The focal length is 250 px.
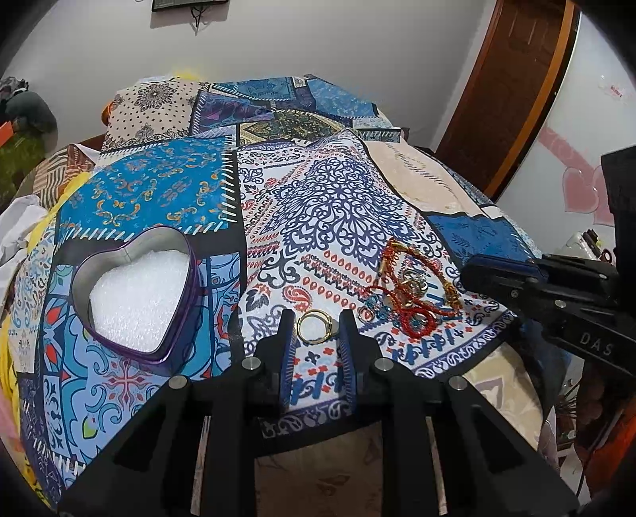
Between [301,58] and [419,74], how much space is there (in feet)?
3.02

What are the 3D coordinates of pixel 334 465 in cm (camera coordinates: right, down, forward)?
(0.6, 8.2, 7.0)

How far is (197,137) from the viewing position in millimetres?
354

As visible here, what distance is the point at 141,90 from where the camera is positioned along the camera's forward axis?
14.15 inches

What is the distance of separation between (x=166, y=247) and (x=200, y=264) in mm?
33

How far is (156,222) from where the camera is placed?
0.20 meters

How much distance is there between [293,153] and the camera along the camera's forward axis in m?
0.28

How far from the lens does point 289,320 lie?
0.11 metres

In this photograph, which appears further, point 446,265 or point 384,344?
point 446,265

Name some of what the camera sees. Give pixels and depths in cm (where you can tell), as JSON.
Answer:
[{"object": "gold ring", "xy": [316, 326]}, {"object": "open heart-shaped tin", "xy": [139, 294], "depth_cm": 12.7}, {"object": "bed", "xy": [131, 207], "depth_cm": 19.4}]

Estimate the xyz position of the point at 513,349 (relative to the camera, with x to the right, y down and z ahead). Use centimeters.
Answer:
(11.5, 5.5, 10.3)

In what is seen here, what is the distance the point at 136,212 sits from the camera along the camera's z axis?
0.638 feet

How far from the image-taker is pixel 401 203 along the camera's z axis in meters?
0.22

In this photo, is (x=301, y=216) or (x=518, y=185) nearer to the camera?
(x=301, y=216)

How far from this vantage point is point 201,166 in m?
0.25

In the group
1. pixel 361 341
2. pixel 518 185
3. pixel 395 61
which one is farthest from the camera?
pixel 395 61

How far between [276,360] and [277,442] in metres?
0.04

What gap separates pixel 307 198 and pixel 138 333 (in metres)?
0.15
